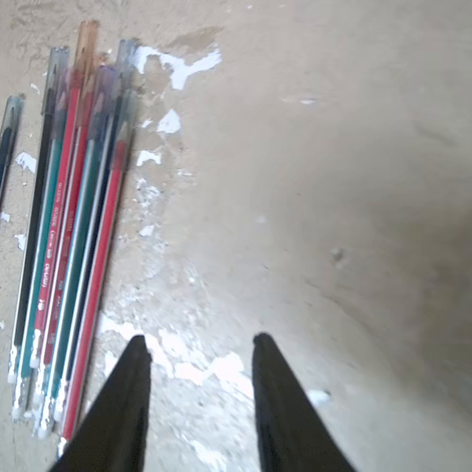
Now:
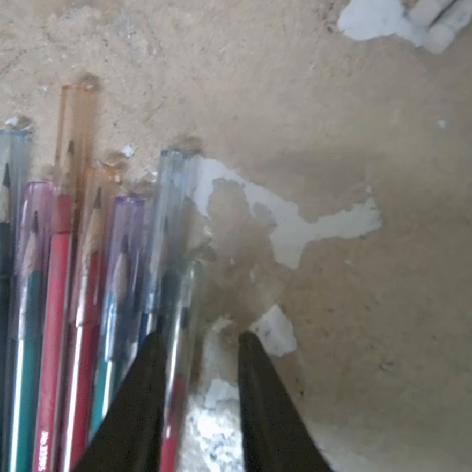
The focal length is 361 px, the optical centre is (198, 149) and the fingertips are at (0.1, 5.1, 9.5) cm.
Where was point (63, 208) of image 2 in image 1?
[76, 76]
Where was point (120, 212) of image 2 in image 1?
[101, 73]
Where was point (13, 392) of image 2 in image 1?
[47, 167]
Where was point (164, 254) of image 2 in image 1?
[119, 88]
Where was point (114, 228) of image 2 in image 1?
[98, 81]
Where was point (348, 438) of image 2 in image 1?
[203, 167]
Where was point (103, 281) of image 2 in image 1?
[92, 105]
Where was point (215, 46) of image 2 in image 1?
out of view
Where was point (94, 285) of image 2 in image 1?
[87, 107]
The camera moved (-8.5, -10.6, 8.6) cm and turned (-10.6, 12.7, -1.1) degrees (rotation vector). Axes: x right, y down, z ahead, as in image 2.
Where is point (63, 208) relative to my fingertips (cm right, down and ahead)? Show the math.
Same point in image 1: (76, 76)
Lens distortion: small
With the camera's turn undone = (76, 76) rotated by (10.6, -12.7, 1.1) degrees = (-31, -14)
Shift in y = -14 - 208 = -222 px
Pixels from centre = -14 - 149 = -163 px
Depth = (focal length * move down - pixels from centre * move ahead) / shift = (361 * (-10.6) - (-163) * 8.6) / (-222) = (-3826.6 - (-1401.8)) / (-222) = -2424.8 / (-222) = 10.9 cm
Right of the camera = (x - centre x) * depth / focal length = (63 - 198) * 10.9 / 361 = -4.1 cm
Down from the camera = (y - centre y) * depth / focal length = (208 - 149) * 10.9 / 361 = 1.8 cm
From the fingertips = (right, down, depth) - fingertips = (-4.1, 1.8, 10.9) - (0.1, 5.1, 9.5) = (-4.2, -3.3, 1.4) cm
Between the fingers? no
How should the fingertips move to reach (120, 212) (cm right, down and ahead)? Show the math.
Same point in image 1: (101, 73)
Lens distortion: small
With the camera's turn undone = (101, 73) rotated by (10.6, -12.7, 1.1) degrees = (1, -15)
Shift in y = -15 - 212 = -227 px
Pixels from centre = -15 - 149 = -164 px
Depth = (focal length * move down - pixels from centre * move ahead) / shift = (361 * (-10.6) - (-164) * 8.6) / (-227) = (-3826.6 - (-1410.4)) / (-227) = -2416.2 / (-227) = 10.6 cm
Right of the camera = (x - centre x) * depth / focal length = (120 - 198) * 10.6 / 361 = -2.3 cm
Down from the camera = (y - centre y) * depth / focal length = (212 - 149) * 10.6 / 361 = 1.8 cm
From the fingertips = (right, down, depth) - fingertips = (-2.3, 1.8, 10.6) - (0.1, 5.1, 9.5) = (-2.4, -3.3, 1.1) cm
Between the fingers? no
